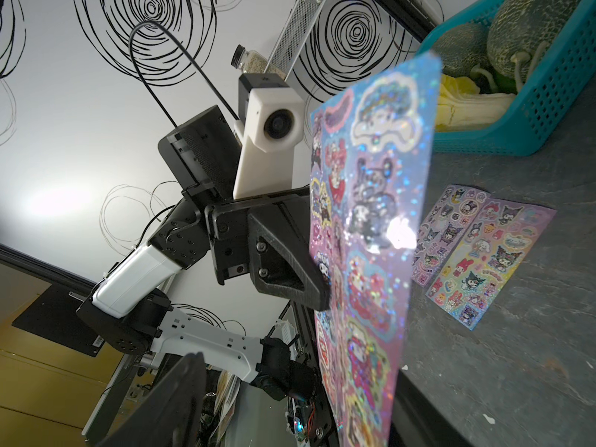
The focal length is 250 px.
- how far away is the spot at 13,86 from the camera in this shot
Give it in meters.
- 0.546 meters
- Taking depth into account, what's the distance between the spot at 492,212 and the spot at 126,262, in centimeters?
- 52.4 centimeters
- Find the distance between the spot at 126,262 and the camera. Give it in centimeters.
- 32.6 centimeters
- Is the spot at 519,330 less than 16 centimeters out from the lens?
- no
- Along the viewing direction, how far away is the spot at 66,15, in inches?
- 20.6 inches
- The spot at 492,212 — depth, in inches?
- 15.1 inches
